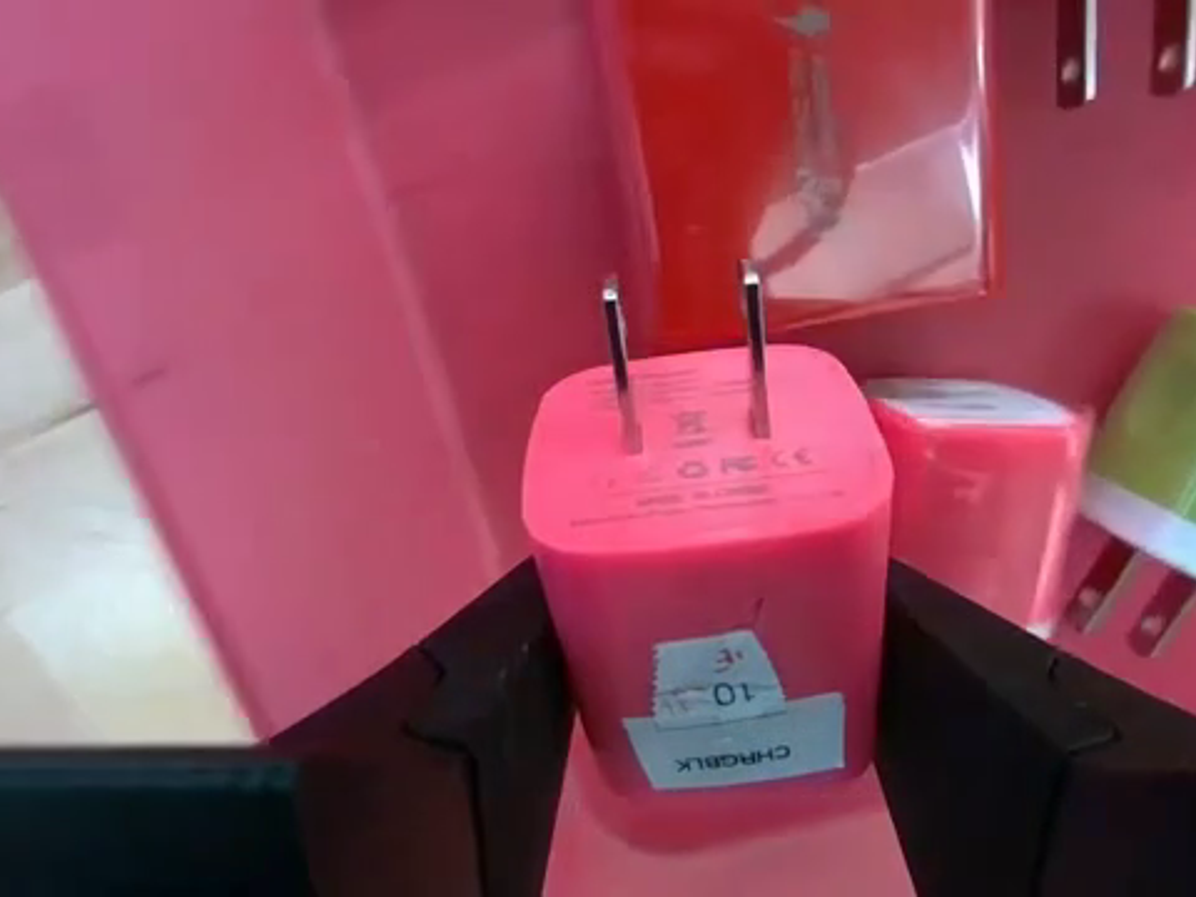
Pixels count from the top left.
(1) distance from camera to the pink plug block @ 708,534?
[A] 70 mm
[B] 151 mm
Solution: A
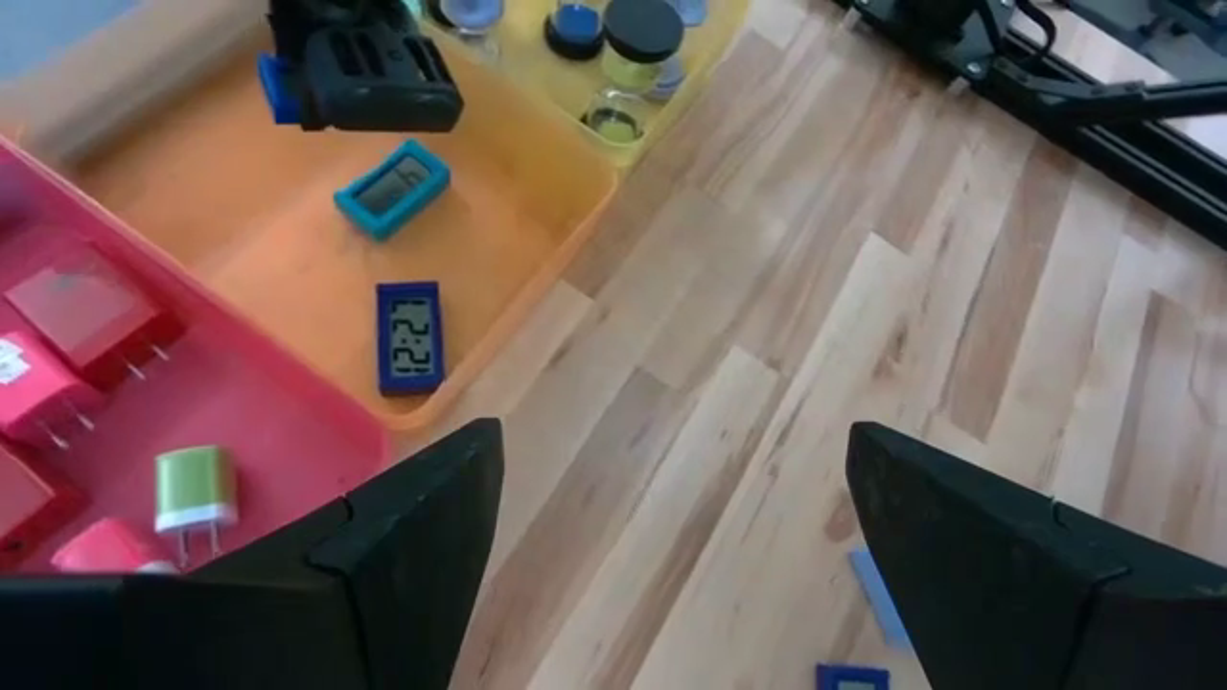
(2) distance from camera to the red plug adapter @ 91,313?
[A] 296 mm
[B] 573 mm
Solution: A
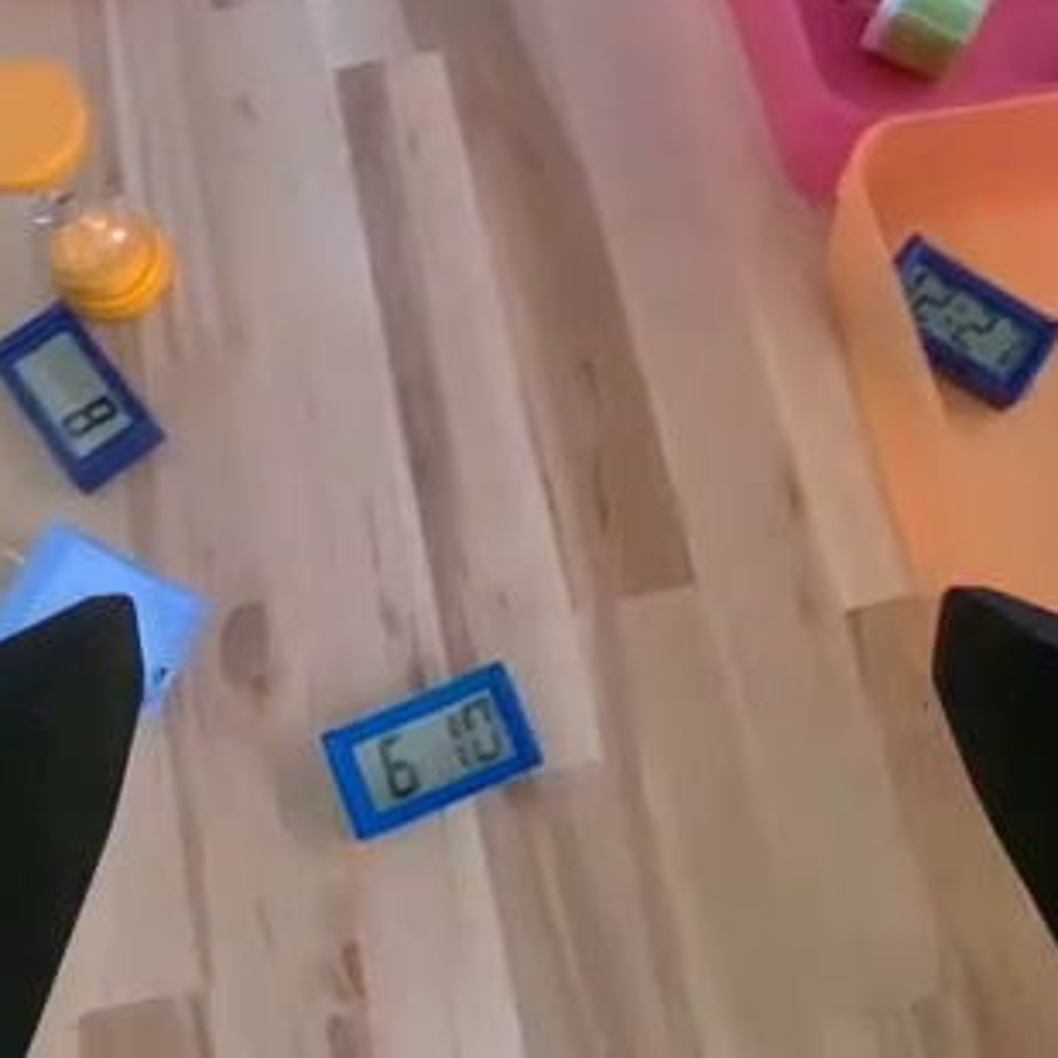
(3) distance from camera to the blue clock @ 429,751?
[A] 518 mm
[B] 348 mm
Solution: B
